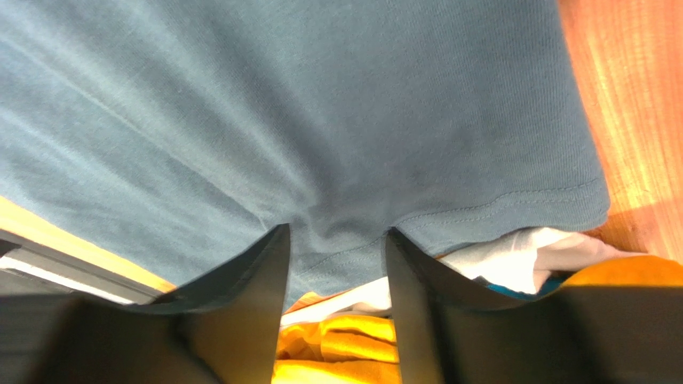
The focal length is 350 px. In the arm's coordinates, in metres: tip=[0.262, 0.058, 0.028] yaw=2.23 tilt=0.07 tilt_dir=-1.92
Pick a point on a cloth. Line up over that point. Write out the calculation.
Cloth: at (212, 119)
Where the gripper would land: (336, 204)
Error right in the picture ≈ -0.046 m
Error up in the picture ≈ 0.046 m
Picture right, in the arm's axes = (cos(yaw), sin(yaw)) = (cos(2.23), sin(2.23)) = (-0.612, 0.790)
Picture up, in the arm's axes = (-sin(yaw), cos(yaw)) = (-0.790, -0.612)
Move = error right · picture right + error up · picture up = -0.046 · (-0.612, 0.790) + 0.046 · (-0.790, -0.612) = (-0.008, -0.064) m
Target = tip + move = (0.262, 0.058) + (-0.008, -0.064) = (0.254, -0.006) m
Length of the move = √((-0.008)² + (-0.064)²) = 0.064 m
Lined up before the move (within 0.02 m)? 0.064 ≥ 0.02, so no
